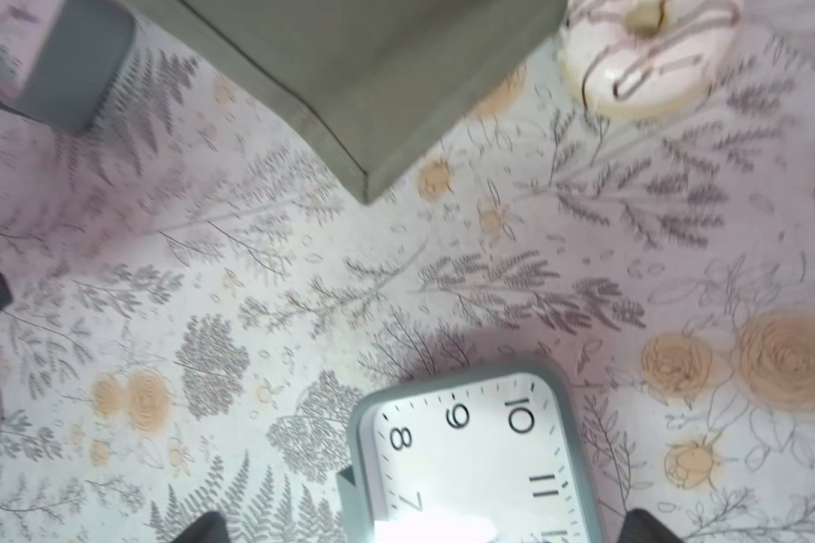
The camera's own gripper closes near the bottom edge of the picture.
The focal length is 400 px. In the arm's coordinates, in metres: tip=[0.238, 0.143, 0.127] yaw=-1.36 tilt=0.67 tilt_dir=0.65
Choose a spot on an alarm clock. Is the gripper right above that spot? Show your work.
Alarm clock: at (479, 485)
Going straight down, the gripper lands at: (489, 460)
Gap right in the image ≈ -0.005 m
Gap up in the image ≈ -0.010 m
Image right, in the arm's axes = (cos(yaw), sin(yaw)) = (cos(-1.36), sin(-1.36)) = (0.209, -0.978)
Image up, in the arm's axes = (-sin(yaw), cos(yaw)) = (0.978, 0.209)
Move = gap right × image right + gap up × image up = -0.005 × (0.209, -0.978) + (-0.010) × (0.978, 0.209) = (-0.011, 0.003) m
New position = tip + move = (0.238, 0.143) + (-0.011, 0.003) = (0.227, 0.146) m
Length of the move = √((-0.011)² + 0.003²) = 0.011 m
Lined up (within 0.02 m)? 0.011 < 0.02, so yes
